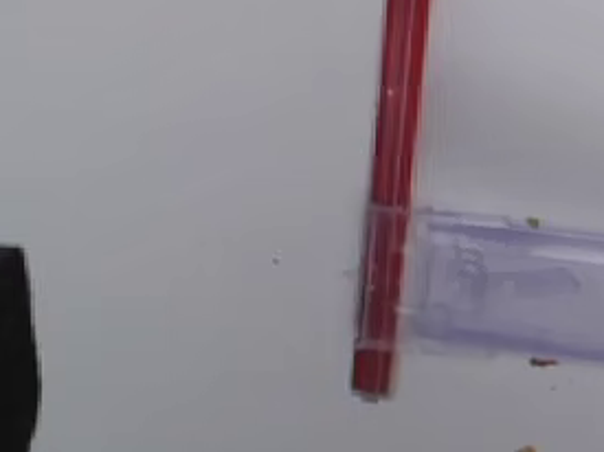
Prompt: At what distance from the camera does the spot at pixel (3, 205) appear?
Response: Roughly 0.302 metres.

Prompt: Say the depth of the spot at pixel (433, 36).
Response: Roughly 0.262 metres.

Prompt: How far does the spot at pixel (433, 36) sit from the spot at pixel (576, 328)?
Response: Roughly 0.085 metres.

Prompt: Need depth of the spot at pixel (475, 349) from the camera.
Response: Roughly 0.290 metres.

